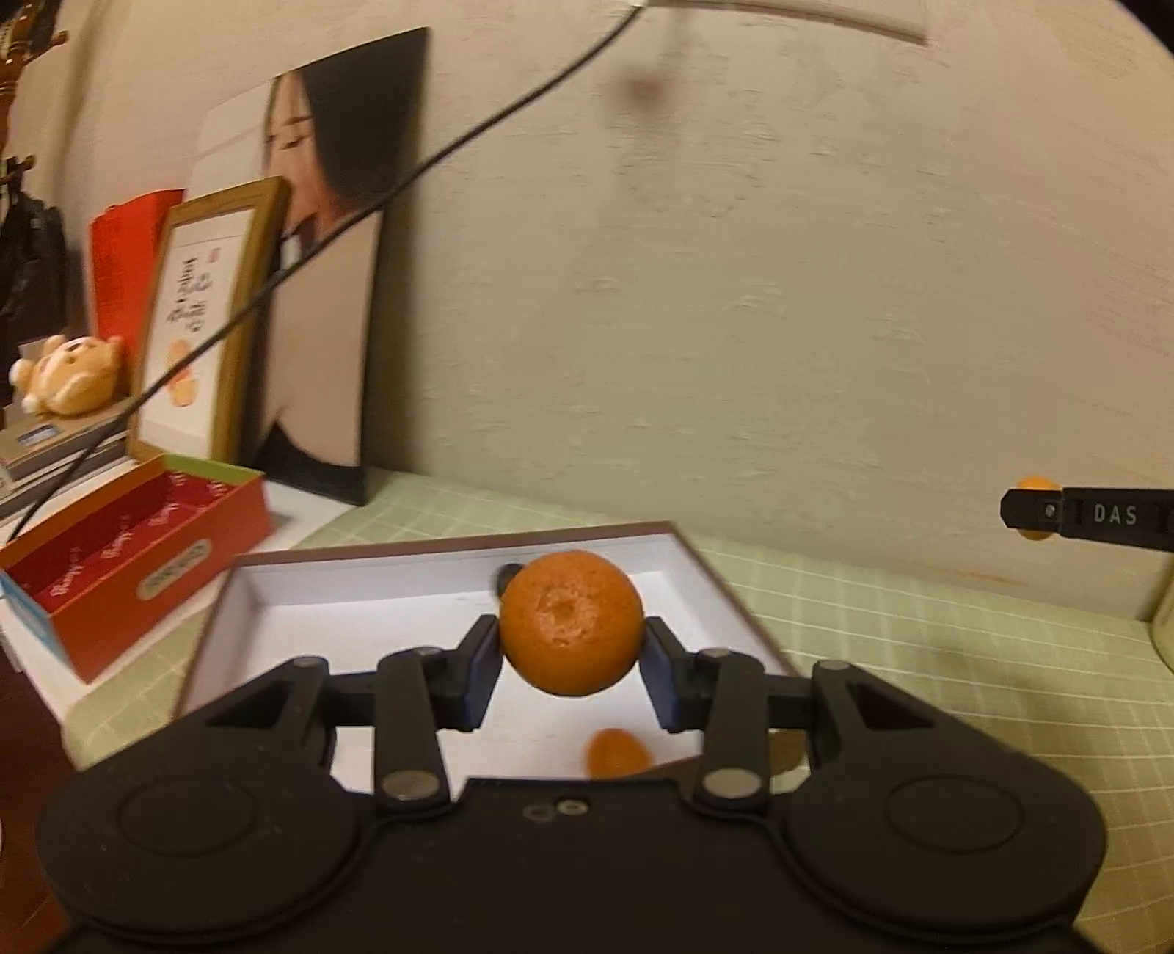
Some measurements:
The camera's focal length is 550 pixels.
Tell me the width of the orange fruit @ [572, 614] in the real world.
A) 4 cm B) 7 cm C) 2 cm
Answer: A
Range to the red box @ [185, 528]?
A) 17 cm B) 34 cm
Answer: B
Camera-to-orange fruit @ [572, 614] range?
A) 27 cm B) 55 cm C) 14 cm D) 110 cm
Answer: C
